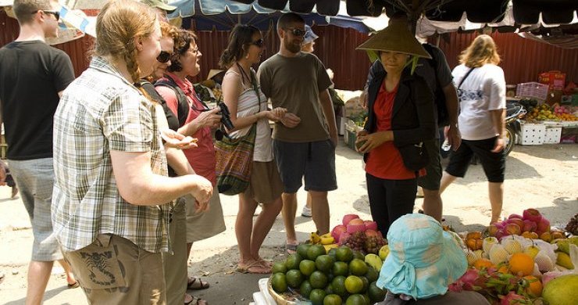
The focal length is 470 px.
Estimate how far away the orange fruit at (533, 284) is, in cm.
243.9
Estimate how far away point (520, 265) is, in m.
2.559
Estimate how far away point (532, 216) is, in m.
3.451
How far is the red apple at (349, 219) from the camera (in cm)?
322.1
